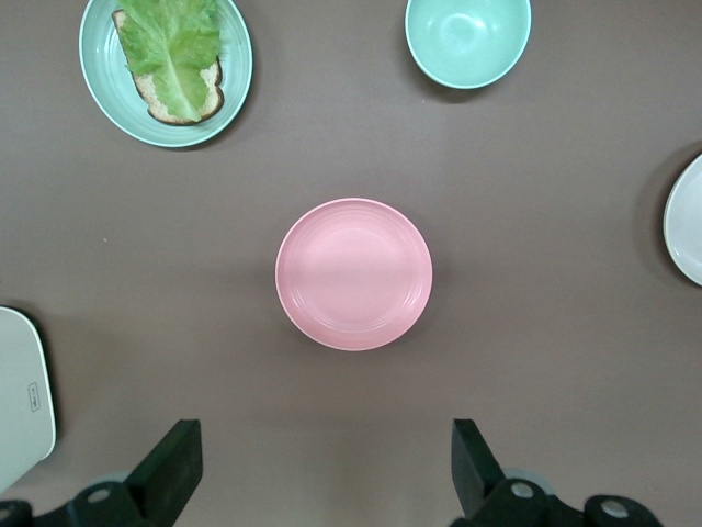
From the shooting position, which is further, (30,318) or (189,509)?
(189,509)

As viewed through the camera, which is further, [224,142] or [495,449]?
[495,449]

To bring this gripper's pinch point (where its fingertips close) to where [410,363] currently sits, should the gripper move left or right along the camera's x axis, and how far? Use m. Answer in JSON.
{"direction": "right", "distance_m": 0.088}

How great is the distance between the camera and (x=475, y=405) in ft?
1.961

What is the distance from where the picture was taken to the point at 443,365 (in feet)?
1.924

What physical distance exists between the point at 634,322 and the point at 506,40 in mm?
402

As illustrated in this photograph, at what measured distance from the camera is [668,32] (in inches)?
19.68

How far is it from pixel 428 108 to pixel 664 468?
2.008ft

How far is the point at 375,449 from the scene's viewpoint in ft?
2.012

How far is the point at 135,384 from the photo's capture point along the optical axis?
1.959 feet

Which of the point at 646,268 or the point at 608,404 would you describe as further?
the point at 608,404

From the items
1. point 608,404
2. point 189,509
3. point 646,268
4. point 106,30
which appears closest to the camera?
point 106,30

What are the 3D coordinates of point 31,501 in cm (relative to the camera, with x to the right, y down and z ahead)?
(-48.7, 35.0, 63.7)

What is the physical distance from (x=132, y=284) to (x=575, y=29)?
64.3 cm

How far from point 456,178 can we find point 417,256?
11.0cm

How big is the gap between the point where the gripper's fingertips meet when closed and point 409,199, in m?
0.416

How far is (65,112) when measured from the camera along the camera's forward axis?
525 mm

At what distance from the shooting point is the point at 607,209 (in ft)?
1.777

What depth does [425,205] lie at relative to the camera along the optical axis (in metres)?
0.545

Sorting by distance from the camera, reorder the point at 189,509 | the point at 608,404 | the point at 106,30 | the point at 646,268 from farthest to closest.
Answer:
1. the point at 189,509
2. the point at 608,404
3. the point at 646,268
4. the point at 106,30

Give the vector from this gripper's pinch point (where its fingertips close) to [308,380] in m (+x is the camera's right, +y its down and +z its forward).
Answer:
(-0.053, 0.094, 0.429)

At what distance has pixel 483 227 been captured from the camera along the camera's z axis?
54.9 cm

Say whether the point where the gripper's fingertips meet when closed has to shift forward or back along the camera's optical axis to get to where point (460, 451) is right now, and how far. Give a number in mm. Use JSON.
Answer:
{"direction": "back", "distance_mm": 28}

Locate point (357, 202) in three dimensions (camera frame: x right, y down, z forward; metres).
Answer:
(0.003, -0.081, 0.526)

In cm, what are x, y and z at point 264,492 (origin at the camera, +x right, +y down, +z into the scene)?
(-13.4, 33.4, 63.0)

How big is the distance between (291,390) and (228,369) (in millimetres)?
92

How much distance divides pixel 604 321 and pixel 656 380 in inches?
4.71
